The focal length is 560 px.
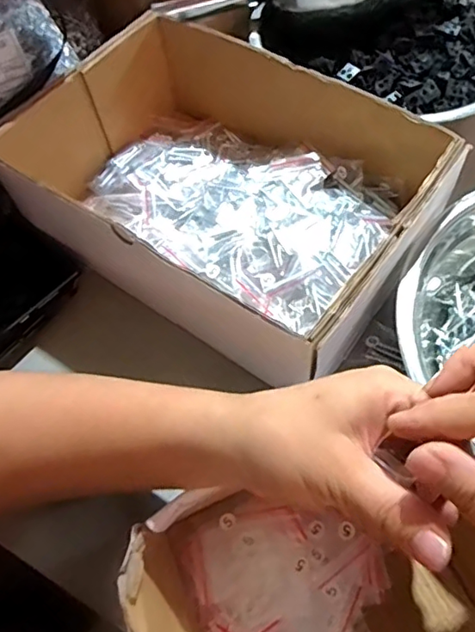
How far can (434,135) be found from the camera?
37.8 centimetres

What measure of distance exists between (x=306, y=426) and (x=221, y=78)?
366mm

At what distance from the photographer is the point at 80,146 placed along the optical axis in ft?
1.501

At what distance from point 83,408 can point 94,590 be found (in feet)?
0.436

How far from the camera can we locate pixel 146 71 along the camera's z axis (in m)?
0.479

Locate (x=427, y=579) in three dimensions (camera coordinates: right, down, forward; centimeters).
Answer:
(11.3, 15.6, 33.1)

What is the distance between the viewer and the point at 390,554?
1.112 feet

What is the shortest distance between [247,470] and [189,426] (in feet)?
0.116

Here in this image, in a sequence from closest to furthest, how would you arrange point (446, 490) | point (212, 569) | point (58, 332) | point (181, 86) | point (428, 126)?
point (446, 490) < point (212, 569) < point (428, 126) < point (58, 332) < point (181, 86)

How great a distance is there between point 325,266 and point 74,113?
0.235m

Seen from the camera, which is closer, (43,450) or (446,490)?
(446,490)

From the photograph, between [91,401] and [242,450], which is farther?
[91,401]

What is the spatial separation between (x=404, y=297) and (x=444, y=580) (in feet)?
0.560

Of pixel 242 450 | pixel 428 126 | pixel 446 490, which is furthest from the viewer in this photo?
pixel 428 126

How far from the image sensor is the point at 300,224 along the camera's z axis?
1.330 ft

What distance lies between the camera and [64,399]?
0.304 metres

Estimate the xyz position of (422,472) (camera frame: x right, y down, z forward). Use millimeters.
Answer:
(73, 61, 217)

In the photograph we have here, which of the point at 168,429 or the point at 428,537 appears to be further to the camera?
the point at 168,429

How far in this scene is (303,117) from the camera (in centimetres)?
47.7

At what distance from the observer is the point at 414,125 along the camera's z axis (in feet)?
1.260

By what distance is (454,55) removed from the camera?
452mm

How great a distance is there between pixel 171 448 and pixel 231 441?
0.110 feet

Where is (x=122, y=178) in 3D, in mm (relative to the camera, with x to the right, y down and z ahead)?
(-100, -121, 487)
